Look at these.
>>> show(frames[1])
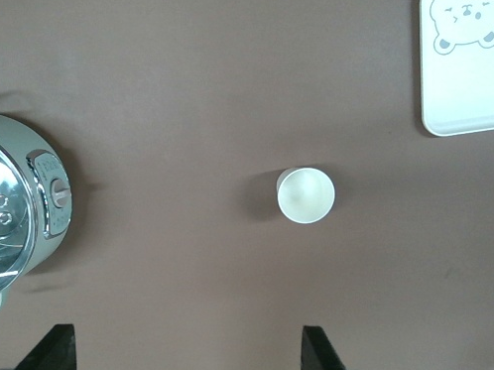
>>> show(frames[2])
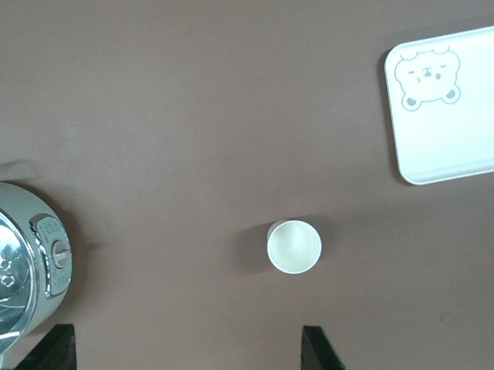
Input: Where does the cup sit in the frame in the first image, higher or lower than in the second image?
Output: Higher.
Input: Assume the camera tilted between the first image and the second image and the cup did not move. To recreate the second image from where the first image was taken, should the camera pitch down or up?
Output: Up.
